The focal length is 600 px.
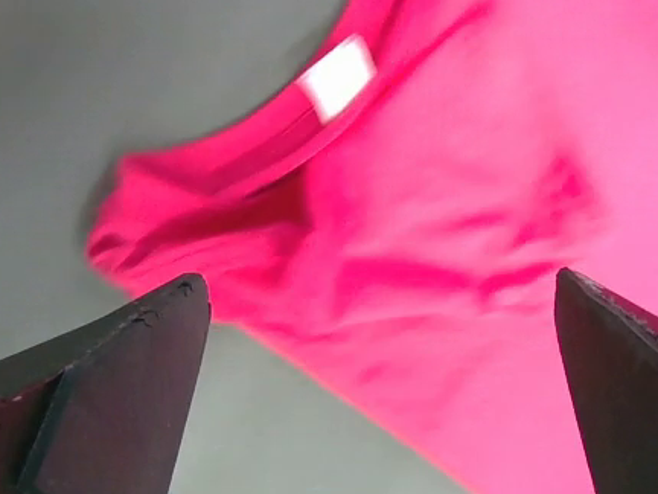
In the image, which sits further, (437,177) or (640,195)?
(640,195)

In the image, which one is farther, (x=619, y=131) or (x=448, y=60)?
(x=619, y=131)

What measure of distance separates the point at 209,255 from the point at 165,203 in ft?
0.096

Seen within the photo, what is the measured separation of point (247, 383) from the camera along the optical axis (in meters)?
0.288

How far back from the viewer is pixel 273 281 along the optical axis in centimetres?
25.4

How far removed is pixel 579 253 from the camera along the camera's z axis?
14.53 inches

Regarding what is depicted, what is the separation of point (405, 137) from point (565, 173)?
0.118 meters

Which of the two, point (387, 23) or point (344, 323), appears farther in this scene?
point (344, 323)

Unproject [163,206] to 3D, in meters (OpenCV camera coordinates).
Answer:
(-0.067, -0.017, 0.248)

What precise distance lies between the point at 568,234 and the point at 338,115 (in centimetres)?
17.6

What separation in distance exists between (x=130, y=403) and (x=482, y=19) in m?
0.266

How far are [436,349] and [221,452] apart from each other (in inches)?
4.93

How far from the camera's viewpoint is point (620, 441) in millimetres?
105

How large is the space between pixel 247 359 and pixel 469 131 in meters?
0.163

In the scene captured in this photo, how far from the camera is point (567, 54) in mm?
332

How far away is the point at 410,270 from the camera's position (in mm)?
307

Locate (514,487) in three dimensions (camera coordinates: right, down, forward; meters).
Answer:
(0.121, 0.156, 0.387)

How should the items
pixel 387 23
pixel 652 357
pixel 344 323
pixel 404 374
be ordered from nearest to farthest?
pixel 652 357 → pixel 387 23 → pixel 344 323 → pixel 404 374

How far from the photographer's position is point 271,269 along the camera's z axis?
0.250 meters

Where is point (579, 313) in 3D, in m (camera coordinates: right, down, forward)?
(0.054, 0.014, 0.126)

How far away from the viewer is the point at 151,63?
0.239 m

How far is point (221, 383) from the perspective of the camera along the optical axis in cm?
28.2

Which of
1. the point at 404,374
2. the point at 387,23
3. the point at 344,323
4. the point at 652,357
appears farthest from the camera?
the point at 404,374
